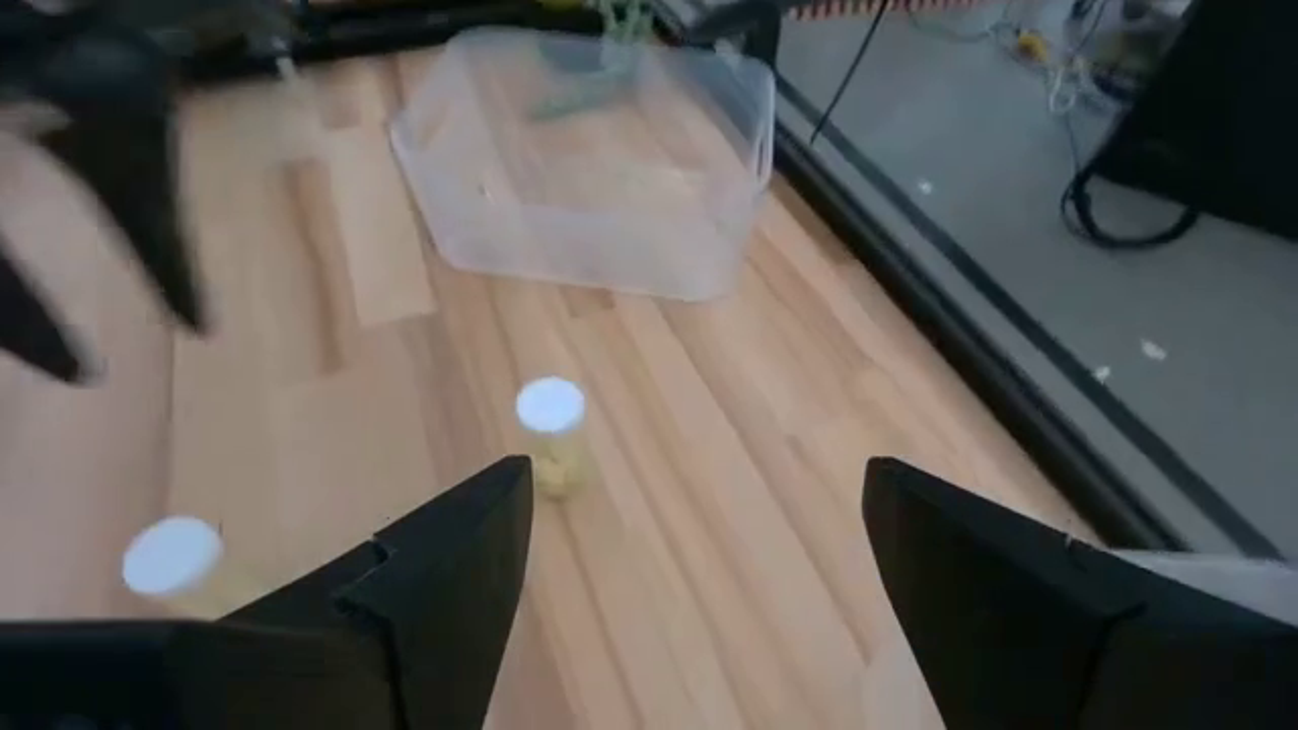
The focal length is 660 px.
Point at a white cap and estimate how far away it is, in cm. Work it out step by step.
Pixel: (552, 402)
Opposite edges: (516, 405), (585, 405)
Size in the image = 585 - 516 = 69 px
Physical size ≈ 2.7 cm
Depth = focal length * physical size / size in the image = 660 * 2.7 / 69 = 25.8 cm
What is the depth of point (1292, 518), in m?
1.252
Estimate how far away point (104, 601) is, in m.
0.261
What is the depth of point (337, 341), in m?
0.352
